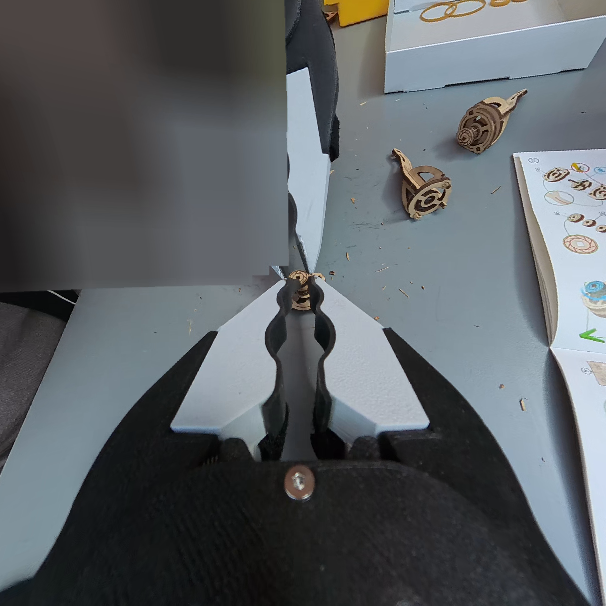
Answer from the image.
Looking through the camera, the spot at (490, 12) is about 29.1 cm away.
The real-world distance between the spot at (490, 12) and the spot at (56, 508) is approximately 58.9 cm.
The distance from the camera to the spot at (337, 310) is 10.6 cm.
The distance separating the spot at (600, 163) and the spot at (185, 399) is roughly 28.3 cm.
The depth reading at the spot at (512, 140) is 20.3 cm.
